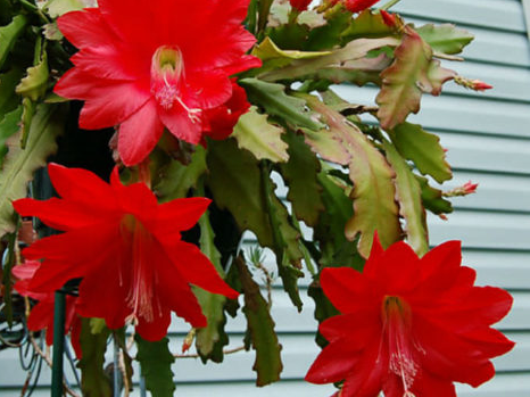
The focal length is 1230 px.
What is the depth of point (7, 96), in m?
0.952
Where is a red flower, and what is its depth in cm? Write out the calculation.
Pixel: (122, 253)
Edges: (17, 200), (235, 296)
Apparent size = sqrt((235 - 17)**2 + (296 - 200)**2) = 238 px
Actual size ~ 15.0 cm
Depth = focal length * actual size / apparent size = 1230 * 15.0 / 238 = 77.5 cm
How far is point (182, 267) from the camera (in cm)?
75.8
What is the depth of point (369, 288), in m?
0.780
